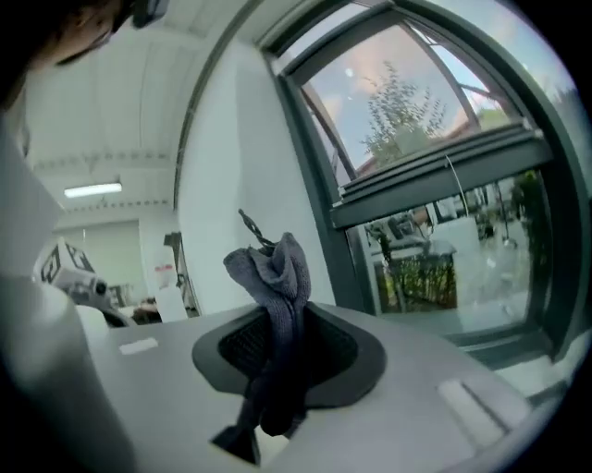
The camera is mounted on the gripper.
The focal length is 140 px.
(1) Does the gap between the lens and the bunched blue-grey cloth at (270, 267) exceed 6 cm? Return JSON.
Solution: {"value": true}
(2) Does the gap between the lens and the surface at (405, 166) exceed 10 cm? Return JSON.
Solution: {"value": true}
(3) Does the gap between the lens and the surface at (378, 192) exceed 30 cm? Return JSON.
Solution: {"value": true}
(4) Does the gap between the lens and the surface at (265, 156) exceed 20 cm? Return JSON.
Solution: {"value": true}
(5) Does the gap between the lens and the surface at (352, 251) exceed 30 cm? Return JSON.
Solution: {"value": true}
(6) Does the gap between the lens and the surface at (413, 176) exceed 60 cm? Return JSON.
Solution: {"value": false}
